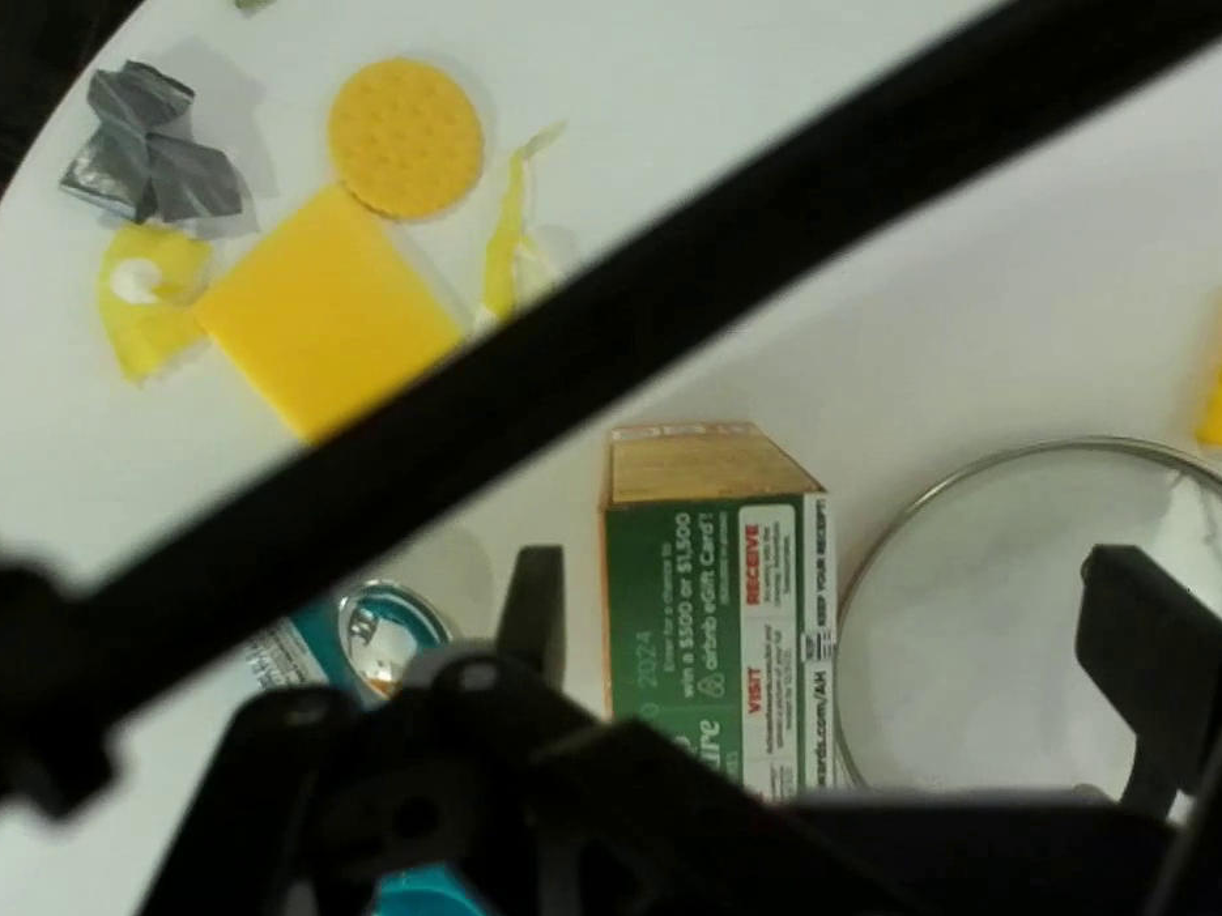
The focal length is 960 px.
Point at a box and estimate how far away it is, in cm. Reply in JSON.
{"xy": [698, 627], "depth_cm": 20.8}
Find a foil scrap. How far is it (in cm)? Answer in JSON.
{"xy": [156, 150], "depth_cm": 28.9}
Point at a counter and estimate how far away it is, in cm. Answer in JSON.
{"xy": [973, 314], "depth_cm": 31.7}
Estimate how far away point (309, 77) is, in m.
0.301
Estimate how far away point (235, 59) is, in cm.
29.9
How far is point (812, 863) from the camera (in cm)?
7.6
